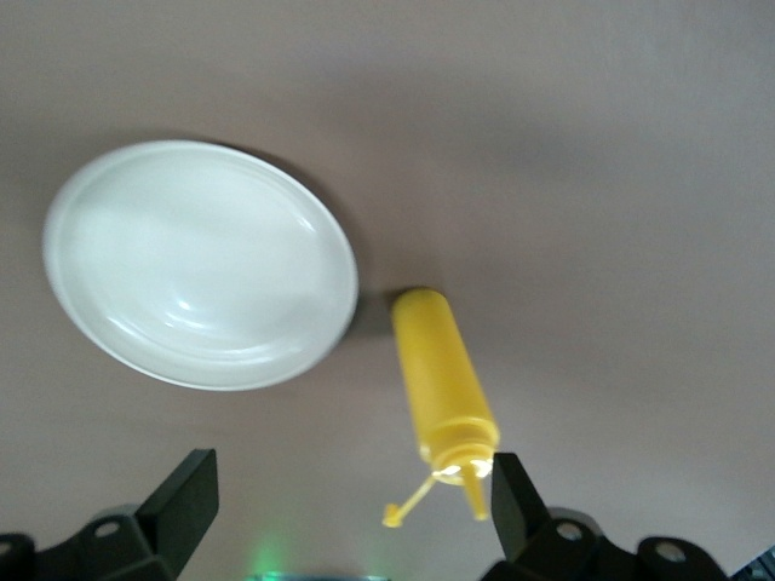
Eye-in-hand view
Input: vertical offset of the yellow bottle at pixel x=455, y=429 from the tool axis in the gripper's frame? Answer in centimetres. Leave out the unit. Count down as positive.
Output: 3.3
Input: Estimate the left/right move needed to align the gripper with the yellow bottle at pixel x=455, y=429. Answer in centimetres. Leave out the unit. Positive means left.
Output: -5.0
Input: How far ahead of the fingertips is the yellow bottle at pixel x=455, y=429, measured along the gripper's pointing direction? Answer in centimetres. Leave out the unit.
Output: 10.6
